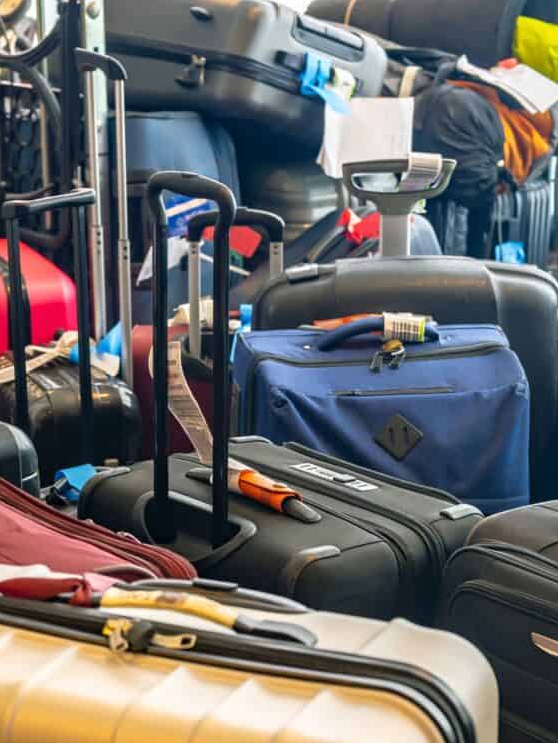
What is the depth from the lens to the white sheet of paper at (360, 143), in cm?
417.2
